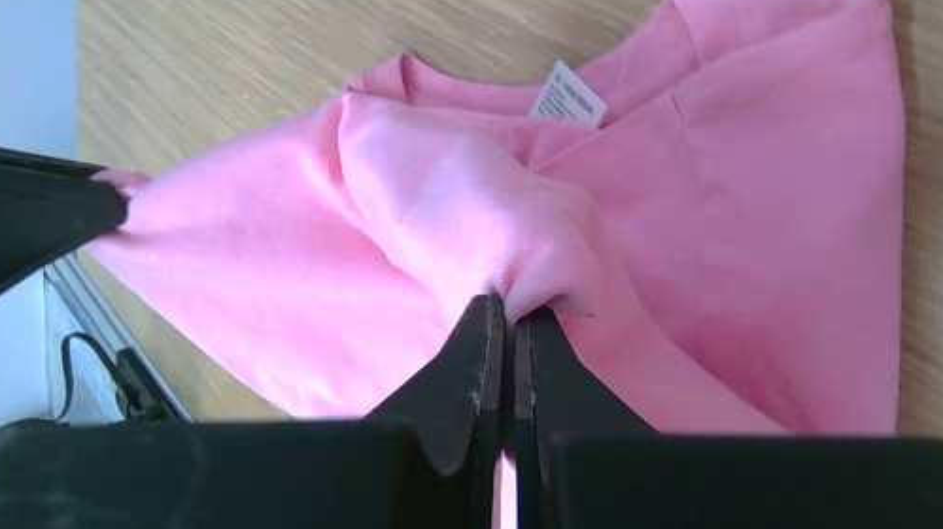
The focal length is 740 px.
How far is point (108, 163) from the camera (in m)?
0.63
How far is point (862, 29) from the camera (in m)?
0.20
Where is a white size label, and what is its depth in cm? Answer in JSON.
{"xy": [567, 101], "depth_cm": 28.1}
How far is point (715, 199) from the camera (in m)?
0.24
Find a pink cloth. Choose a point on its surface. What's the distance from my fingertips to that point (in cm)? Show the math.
Where the fingertips would meet: pixel (512, 307), depth ≈ 14.9 cm
Pink cloth: pixel (709, 237), depth ≈ 23.9 cm
Forward = object depth - fingertip depth = 23.9 - 14.9 = 9.0 cm
Right of the fingertips ≈ 6.2 cm
Down from the fingertips ≈ -1.2 cm
Total distance = √(forward² + right² + down²) = √(9.0² + 6.2² + (-1.2)²) = 11.0 cm
